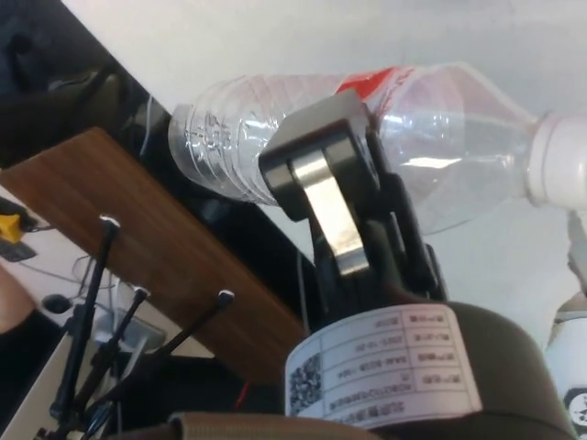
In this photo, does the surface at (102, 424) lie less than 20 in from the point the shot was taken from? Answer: no
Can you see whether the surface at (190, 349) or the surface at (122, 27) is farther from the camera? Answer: surface at (190, 349)
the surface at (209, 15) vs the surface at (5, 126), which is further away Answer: surface at (5, 126)
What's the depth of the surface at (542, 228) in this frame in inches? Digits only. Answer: 23.4
